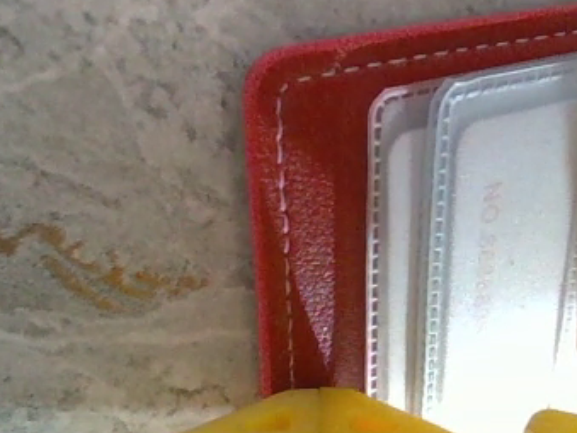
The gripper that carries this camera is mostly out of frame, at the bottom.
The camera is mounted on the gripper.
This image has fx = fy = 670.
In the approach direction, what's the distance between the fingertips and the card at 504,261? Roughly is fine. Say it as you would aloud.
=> Eleven millimetres.
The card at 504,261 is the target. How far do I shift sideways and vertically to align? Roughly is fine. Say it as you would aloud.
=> Right twenty-six millimetres; up twenty-one millimetres.
